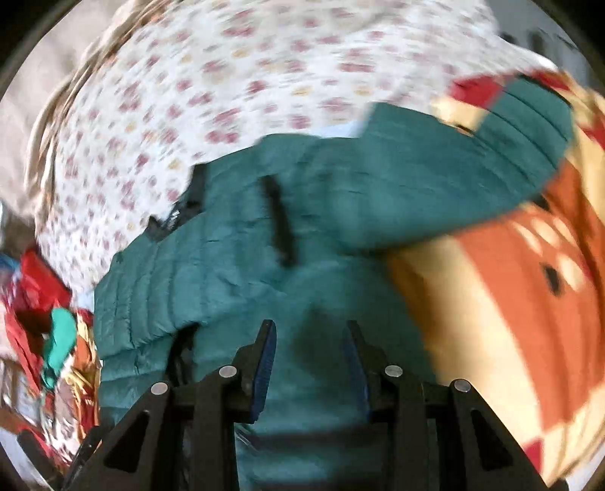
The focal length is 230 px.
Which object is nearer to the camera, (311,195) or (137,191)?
(311,195)

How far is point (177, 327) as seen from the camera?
0.194 metres

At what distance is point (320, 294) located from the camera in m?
0.145

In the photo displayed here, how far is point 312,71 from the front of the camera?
278 millimetres

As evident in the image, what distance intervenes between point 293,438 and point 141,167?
0.477 meters

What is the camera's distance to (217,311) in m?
0.180

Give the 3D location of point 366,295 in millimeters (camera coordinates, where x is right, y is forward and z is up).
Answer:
(36, 133, -16)

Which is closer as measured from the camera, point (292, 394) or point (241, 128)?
point (292, 394)

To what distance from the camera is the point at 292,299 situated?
0.505ft

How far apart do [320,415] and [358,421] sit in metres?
0.020

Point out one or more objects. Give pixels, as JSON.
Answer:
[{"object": "dark green quilted puffer jacket", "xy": [242, 242]}]

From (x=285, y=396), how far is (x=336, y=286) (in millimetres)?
73

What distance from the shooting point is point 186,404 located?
0.063 metres

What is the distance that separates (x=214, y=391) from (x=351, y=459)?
7.7 cm

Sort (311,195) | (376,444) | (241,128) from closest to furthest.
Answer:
(376,444) → (311,195) → (241,128)

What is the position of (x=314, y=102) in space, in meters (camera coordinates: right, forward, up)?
(0.015, 0.295, 0.255)

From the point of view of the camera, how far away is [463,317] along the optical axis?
12.3 cm

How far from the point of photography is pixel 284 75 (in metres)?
0.284
